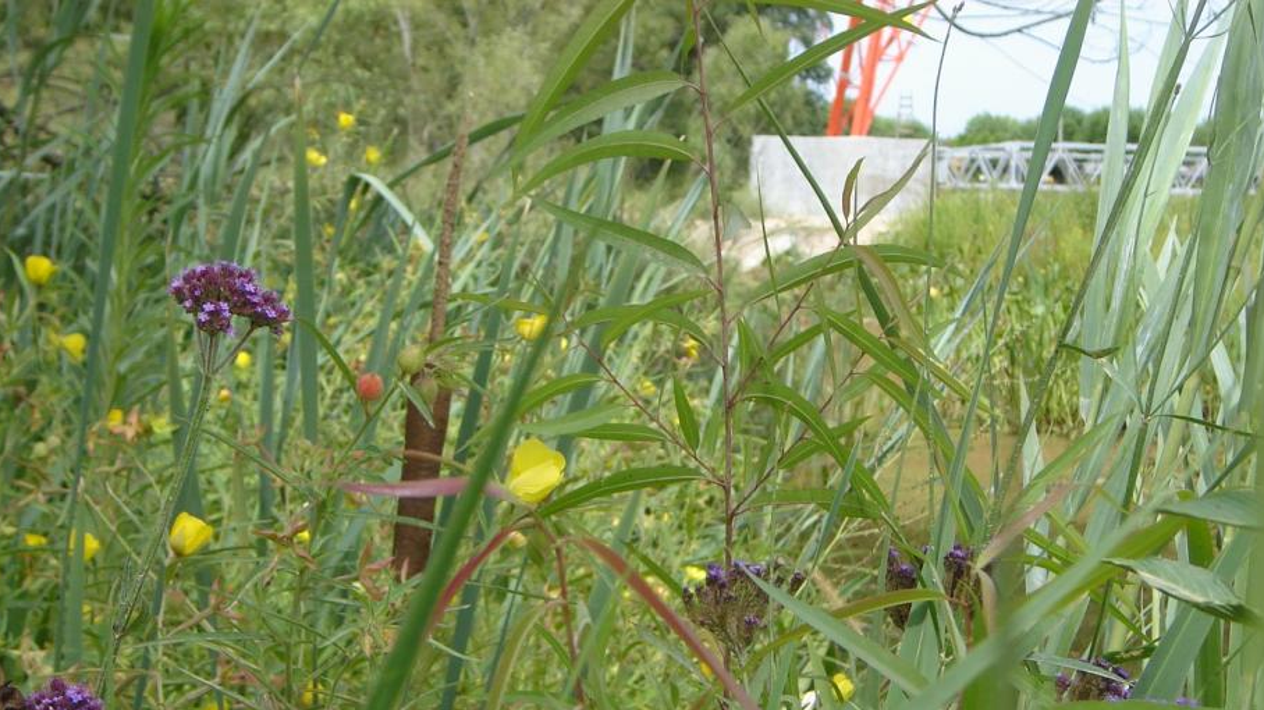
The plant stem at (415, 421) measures 24 mm across.
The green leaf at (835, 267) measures 12 mm across.
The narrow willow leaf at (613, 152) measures 12 mm across.
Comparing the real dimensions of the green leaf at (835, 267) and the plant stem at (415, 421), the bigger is the plant stem.
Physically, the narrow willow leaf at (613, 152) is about 80 mm in length.
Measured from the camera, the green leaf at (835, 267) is 1020 mm away.
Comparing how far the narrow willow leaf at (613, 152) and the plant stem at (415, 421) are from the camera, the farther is the plant stem.
